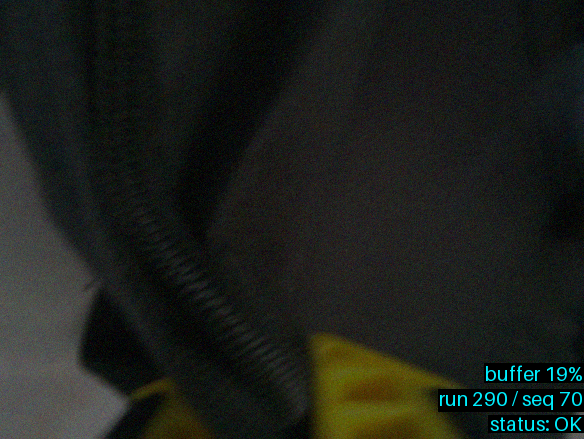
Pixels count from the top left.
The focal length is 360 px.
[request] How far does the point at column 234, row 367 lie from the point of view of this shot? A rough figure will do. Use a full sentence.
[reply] Along the camera's viewing axis, the point at column 234, row 367 is 7 cm out.
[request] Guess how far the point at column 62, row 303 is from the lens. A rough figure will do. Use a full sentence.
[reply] Seen from the camera, the point at column 62, row 303 lies at a depth of 12 cm.
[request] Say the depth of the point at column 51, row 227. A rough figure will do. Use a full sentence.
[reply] The estimated depth of the point at column 51, row 227 from the camera is 12 cm.
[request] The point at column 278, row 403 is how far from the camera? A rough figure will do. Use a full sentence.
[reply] The estimated depth of the point at column 278, row 403 from the camera is 7 cm.
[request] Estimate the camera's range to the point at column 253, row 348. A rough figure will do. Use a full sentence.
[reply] The z-distance from the camera to the point at column 253, row 348 is 7 cm.
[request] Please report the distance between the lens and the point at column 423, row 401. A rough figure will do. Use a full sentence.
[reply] From the lens, the point at column 423, row 401 is about 6 cm away.
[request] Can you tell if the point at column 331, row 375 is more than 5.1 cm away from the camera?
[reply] yes
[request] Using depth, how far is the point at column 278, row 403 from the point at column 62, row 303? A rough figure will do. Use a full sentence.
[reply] The point at column 278, row 403 and the point at column 62, row 303 are 9 cm apart.
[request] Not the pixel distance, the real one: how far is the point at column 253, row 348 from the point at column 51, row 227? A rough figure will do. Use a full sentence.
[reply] In the real scene, the point at column 253, row 348 and the point at column 51, row 227 are separated by 9 cm, point to point.
